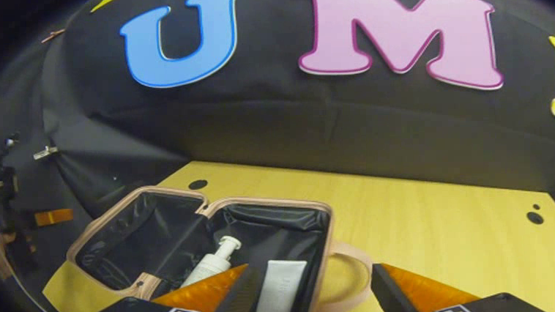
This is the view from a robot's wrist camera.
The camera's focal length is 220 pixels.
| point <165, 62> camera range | 436 millimeters. |
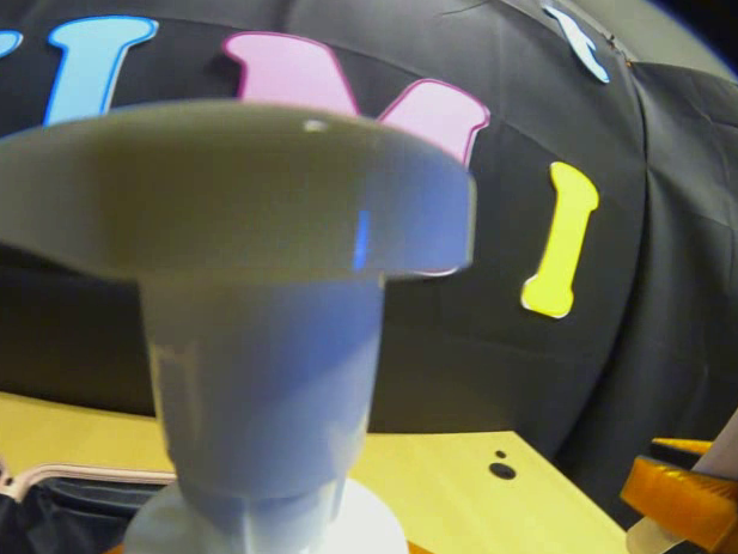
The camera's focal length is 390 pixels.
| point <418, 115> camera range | 459 millimeters. |
